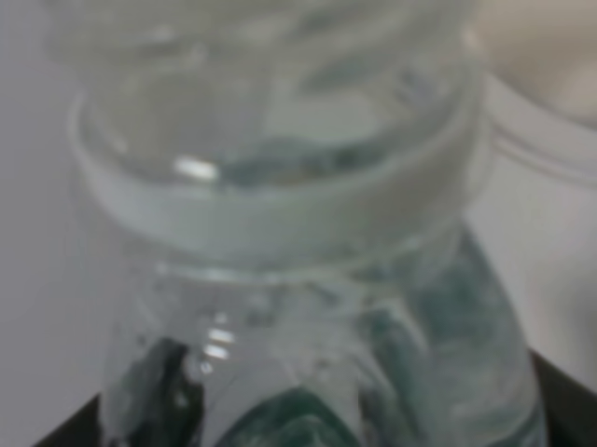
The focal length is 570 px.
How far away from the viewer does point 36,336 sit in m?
0.260

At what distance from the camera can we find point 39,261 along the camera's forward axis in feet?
0.873

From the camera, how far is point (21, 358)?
10.21 inches

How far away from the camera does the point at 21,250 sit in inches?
10.55

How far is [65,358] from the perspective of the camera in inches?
10.13

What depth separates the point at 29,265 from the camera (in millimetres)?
266
